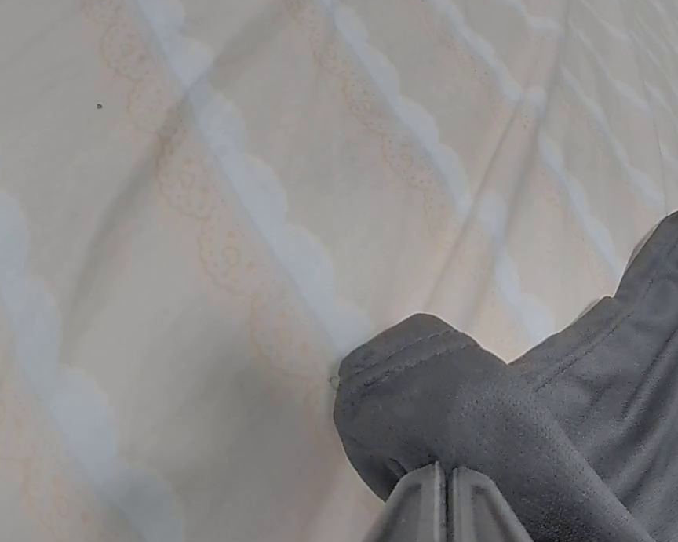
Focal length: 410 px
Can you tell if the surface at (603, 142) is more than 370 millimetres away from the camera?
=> nope
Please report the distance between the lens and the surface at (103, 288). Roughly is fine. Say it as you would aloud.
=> one hundred eleven millimetres
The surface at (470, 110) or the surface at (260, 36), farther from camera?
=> the surface at (470, 110)
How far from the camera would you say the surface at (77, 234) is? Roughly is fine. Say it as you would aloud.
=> one hundred twelve millimetres
